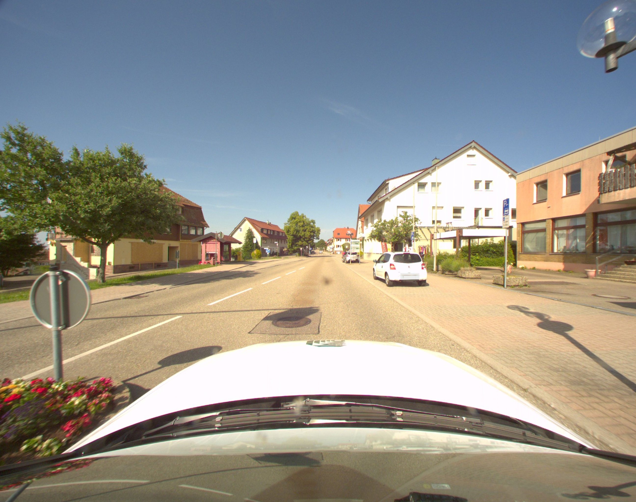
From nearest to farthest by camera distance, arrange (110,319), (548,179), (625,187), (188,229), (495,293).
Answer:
(110,319) → (495,293) → (625,187) → (548,179) → (188,229)

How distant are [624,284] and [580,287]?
243cm

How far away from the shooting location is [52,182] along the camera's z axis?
838 cm

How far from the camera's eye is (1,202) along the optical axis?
913 centimetres

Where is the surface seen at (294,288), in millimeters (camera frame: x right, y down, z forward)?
(-1193, 1623, 10030)

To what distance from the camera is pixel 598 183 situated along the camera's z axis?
11492 millimetres

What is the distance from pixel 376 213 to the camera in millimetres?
29088

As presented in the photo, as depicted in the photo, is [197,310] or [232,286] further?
[232,286]

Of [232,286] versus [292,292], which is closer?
[292,292]

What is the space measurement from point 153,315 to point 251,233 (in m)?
62.1

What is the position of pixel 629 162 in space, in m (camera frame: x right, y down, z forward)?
(14.77, -4.13, 11.47)

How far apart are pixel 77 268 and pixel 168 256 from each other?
10.8m

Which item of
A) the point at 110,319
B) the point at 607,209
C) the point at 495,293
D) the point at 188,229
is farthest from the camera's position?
the point at 188,229

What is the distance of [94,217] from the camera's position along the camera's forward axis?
8.98 metres

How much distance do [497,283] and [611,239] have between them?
31.8 ft

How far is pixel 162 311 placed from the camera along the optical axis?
6459 millimetres

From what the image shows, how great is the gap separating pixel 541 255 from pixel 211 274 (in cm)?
2376

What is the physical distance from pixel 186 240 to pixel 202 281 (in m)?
29.8

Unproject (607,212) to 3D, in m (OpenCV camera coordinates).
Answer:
(15.98, -2.07, 13.35)

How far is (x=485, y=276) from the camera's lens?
43.7ft

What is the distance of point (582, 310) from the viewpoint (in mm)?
5729

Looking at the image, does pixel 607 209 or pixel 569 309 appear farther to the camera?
pixel 607 209

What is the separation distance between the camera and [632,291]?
8.33 m
